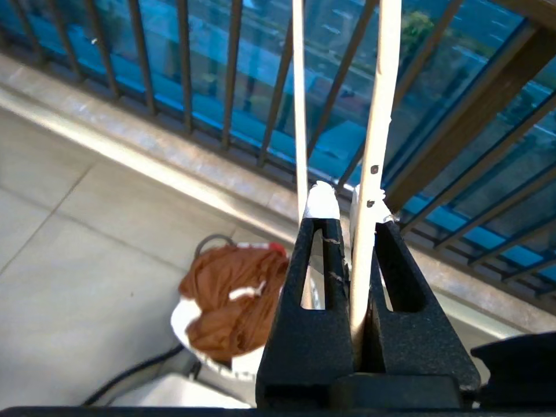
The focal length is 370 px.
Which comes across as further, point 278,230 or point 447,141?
point 278,230

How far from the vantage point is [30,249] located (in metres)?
1.33

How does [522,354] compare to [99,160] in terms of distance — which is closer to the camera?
[522,354]

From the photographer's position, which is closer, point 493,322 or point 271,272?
point 271,272

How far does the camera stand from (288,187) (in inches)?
48.48

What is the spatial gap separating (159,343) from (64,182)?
687 mm

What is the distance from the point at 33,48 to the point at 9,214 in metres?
0.56

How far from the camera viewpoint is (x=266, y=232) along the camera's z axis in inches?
55.52

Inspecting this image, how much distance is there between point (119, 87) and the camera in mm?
1239

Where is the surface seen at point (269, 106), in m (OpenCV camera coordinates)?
(-0.021, -0.278, 1.029)

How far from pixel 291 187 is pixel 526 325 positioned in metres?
0.90

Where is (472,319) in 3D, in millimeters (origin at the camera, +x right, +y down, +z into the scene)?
(722, 411, 1329)

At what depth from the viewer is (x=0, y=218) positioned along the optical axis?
1360 millimetres

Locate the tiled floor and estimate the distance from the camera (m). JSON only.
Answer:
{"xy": [26, 244], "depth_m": 1.335}

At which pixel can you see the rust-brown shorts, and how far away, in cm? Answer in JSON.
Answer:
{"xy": [229, 301], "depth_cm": 93.3}

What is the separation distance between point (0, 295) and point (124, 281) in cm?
35.9

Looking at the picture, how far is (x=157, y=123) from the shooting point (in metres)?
1.25

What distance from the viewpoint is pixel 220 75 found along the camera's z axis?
1.00m

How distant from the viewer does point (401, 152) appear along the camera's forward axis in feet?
3.21
